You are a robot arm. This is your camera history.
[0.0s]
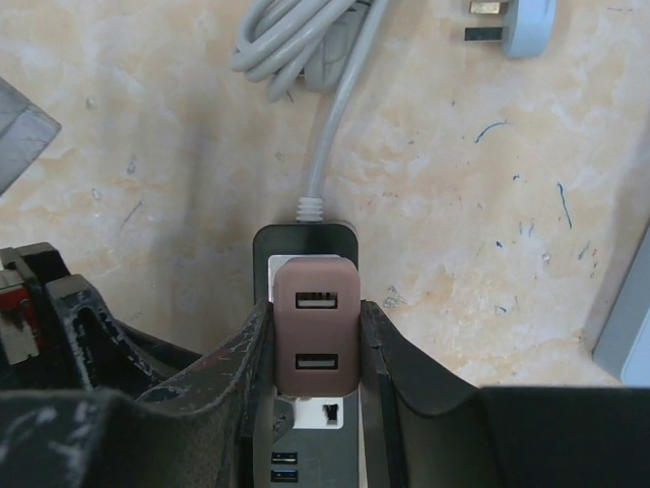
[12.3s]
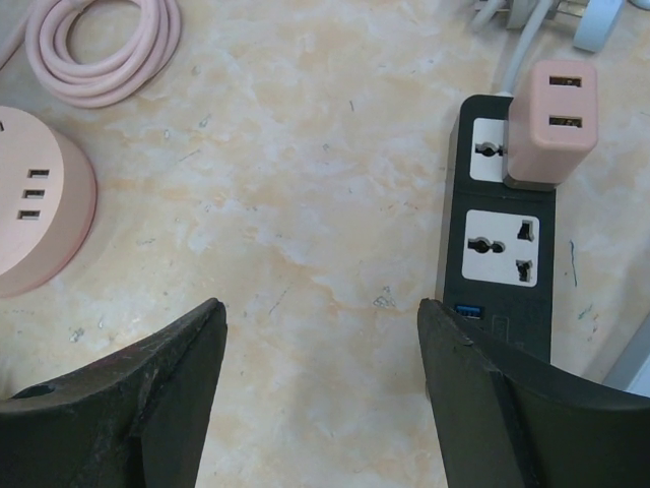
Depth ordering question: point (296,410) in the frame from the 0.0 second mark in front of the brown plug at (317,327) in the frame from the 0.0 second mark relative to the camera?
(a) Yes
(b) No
b
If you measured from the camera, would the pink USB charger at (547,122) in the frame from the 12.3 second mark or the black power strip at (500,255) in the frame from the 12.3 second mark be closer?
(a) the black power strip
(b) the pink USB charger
b
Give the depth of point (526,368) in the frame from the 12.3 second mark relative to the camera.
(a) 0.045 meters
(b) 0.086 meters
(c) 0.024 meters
b
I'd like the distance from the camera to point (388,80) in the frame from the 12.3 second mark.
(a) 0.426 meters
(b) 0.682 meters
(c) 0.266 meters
c
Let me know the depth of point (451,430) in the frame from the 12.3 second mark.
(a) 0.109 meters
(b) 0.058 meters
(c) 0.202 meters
a
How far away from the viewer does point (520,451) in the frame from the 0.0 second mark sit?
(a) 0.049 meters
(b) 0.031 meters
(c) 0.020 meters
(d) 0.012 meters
b
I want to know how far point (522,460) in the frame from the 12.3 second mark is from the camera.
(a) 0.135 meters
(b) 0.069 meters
b
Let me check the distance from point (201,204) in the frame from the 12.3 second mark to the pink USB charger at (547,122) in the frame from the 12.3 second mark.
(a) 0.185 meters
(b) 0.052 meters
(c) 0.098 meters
a
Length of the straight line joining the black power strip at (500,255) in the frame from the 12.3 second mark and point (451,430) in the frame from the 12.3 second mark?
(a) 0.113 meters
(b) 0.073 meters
a
